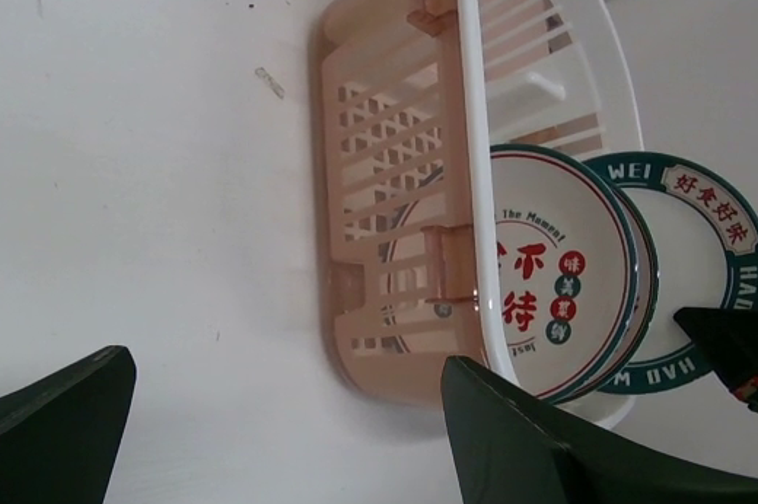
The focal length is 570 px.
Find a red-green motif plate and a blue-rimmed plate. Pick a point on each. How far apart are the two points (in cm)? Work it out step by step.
Red-green motif plate: pixel (554, 270), depth ≈ 41.0 cm
Blue-rimmed plate: pixel (700, 257), depth ≈ 44.0 cm
Gap across the image ≈ 12.8 cm
Depth gap = 44.0 - 41.0 = 3.0 cm
Distance = √(gap across the image² + depth gap²) = √(12.8² + 3.0²) = 13.1 cm
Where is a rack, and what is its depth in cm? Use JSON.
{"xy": [403, 191], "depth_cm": 38.4}
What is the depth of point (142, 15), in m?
0.367
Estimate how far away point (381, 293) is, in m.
0.401
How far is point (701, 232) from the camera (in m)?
0.439
